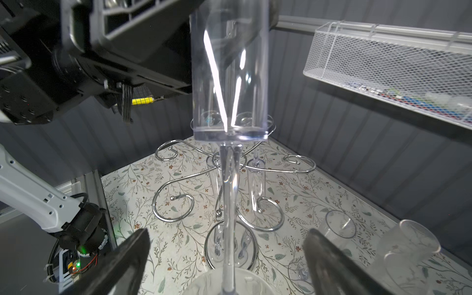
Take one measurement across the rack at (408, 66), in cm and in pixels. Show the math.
Actual size: about 17.2 cm
Edges: (387, 102), (408, 27)
Size in the image = sqrt((408 - 387)^2 + (102 - 27)^2) = 78 px
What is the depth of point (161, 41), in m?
0.090
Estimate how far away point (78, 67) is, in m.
0.144
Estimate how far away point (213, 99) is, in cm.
9.1
